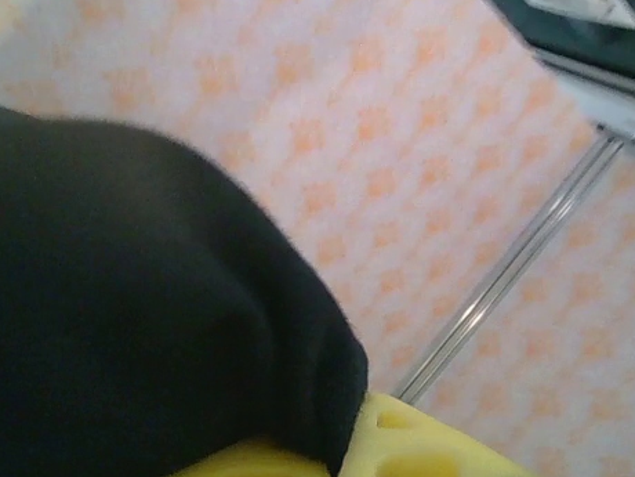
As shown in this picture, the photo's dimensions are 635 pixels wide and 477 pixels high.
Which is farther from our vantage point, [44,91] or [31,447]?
[44,91]

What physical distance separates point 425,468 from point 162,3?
575mm

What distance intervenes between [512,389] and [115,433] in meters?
0.94

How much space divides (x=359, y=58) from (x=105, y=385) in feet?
2.13

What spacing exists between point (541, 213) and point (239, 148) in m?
0.57

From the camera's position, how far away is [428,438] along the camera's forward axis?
0.250 feet

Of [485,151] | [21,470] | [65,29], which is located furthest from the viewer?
[485,151]

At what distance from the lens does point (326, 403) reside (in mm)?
76

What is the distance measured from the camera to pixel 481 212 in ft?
2.92

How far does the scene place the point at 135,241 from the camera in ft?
0.23

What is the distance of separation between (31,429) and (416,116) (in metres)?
0.73

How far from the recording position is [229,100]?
2.067 ft

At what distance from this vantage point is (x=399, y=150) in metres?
0.76

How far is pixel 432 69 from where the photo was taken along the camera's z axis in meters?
0.71

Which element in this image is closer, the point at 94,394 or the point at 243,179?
the point at 94,394

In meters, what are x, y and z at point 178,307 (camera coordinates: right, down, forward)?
(-0.018, 0.009, 0.070)

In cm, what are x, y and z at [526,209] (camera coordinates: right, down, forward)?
(36.2, -5.0, 92.8)

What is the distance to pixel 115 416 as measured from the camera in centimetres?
6.7

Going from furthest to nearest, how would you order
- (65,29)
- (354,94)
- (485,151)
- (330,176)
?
(485,151) > (330,176) > (354,94) > (65,29)

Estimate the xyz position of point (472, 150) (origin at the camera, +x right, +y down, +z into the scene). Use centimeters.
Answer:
(23.5, -13.4, 81.3)

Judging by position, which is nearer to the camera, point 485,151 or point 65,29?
point 65,29

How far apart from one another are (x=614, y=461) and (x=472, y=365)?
0.27 m

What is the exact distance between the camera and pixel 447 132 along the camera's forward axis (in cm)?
77.7
